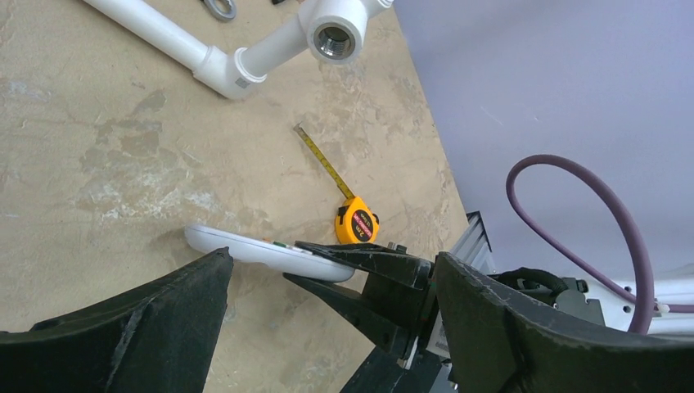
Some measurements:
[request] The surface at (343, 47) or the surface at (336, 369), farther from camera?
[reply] surface at (336, 369)
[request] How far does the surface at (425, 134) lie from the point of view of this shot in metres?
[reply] 0.674
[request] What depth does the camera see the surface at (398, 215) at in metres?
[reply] 0.537
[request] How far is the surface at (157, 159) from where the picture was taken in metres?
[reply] 0.280
